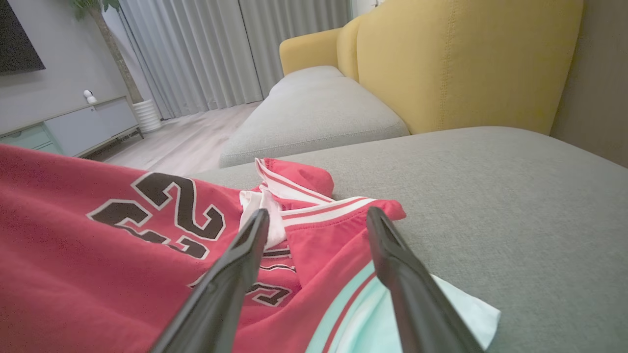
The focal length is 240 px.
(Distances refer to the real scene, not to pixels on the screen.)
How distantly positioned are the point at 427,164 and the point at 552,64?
461 mm

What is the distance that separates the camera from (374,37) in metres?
1.014

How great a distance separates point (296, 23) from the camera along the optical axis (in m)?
3.250

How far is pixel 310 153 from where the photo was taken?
452 millimetres

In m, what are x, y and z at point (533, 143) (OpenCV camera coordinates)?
(0.331, -0.079, 0.354)

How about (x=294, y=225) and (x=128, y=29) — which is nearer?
(x=294, y=225)

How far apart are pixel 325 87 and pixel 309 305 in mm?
1174

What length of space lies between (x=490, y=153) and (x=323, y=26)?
3.712m

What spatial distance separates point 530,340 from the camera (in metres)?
0.146

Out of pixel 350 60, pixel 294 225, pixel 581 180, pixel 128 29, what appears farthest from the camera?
pixel 128 29

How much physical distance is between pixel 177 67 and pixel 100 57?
0.907 metres

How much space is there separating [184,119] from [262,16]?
178.9cm

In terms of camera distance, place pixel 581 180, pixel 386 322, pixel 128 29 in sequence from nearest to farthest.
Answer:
1. pixel 386 322
2. pixel 581 180
3. pixel 128 29

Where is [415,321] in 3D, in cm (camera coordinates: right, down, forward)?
(2.7, 3.3, 6.3)

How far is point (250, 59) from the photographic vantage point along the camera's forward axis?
3.455m

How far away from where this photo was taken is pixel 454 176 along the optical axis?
0.297 metres

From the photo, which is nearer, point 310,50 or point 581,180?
point 581,180

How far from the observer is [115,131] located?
8.136 ft

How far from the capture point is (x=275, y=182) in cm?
26.4

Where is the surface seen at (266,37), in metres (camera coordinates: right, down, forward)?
(-0.670, -2.203, 3.322)

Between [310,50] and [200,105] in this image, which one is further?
[200,105]

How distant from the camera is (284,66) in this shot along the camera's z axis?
2733 millimetres

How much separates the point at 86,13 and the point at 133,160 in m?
2.087
